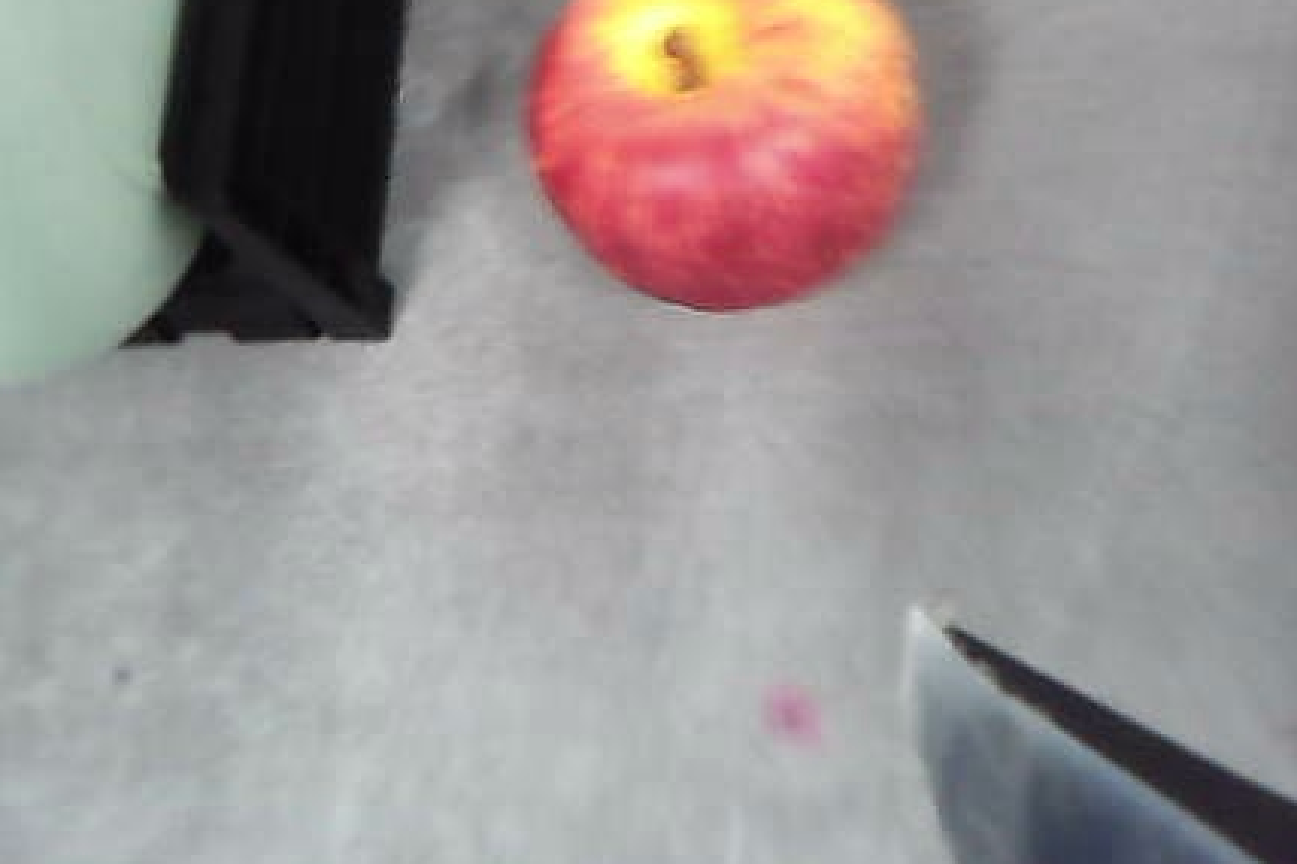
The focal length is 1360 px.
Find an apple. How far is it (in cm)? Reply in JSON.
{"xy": [725, 119], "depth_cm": 24.9}
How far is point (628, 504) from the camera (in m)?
0.298
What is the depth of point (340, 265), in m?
0.316
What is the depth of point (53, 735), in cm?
33.5
